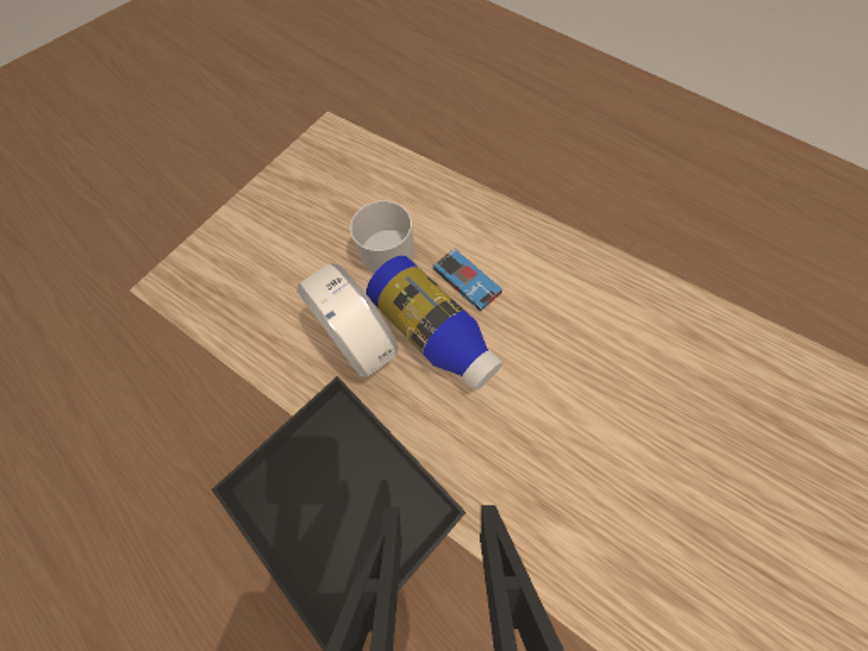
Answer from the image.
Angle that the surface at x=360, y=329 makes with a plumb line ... 49°
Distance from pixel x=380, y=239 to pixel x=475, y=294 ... 10.8 centimeters
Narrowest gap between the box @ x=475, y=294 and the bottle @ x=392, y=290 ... 2.1 centimeters
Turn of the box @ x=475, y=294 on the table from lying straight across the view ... 47°
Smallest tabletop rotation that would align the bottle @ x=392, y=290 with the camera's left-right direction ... 48°
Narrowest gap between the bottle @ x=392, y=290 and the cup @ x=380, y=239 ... 1.0 centimeters
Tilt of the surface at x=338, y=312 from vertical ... 73°
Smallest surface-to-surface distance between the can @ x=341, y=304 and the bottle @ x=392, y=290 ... 0.8 centimeters
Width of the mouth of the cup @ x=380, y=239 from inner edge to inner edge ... 5.0 centimeters
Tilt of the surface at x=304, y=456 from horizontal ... 0°
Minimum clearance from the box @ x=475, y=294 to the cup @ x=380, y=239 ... 2.2 centimeters
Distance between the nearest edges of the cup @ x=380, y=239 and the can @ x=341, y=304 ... 3.1 centimeters
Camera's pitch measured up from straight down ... 24°
